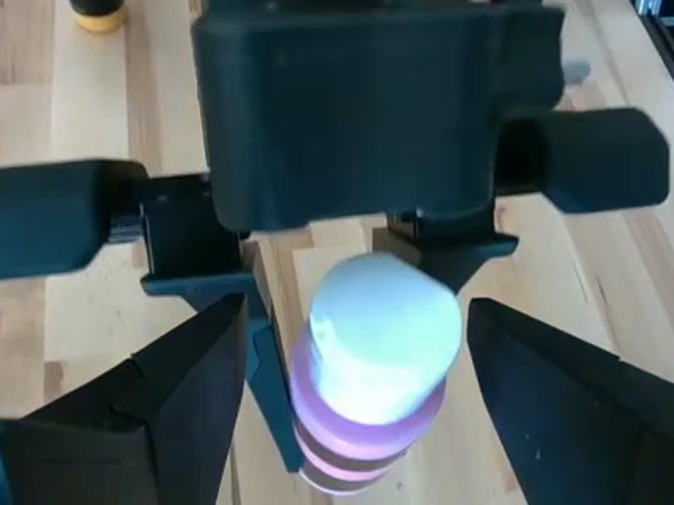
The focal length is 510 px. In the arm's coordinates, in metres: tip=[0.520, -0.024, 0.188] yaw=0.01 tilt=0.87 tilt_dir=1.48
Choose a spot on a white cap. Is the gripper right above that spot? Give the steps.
White cap: at (382, 325)
Where the gripper would land: (361, 316)
Gap right in the image ~ 0.000 m
Gap up in the image ~ -0.009 m
Image right, in the arm's axes = (cos(yaw), sin(yaw)) = (cos(0.01), sin(0.01)) = (1.000, 0.010)
Image up, in the arm's axes = (-sin(yaw), cos(yaw)) = (-0.010, 1.000)
Move = gap right * image right + gap up * image up = 0.000 * (1.000, 0.010) + (-0.009) * (-0.010, 1.000) = (0.000, -0.009) m
Target = tip + move = (0.520, -0.024) + (0.000, -0.009) = (0.520, -0.033) m
Length of the move = sqrt(0.000**2 + (-0.009)**2) = 0.009 m
Lined up (within 0.02 m)? 0.009 < 0.02, so yes
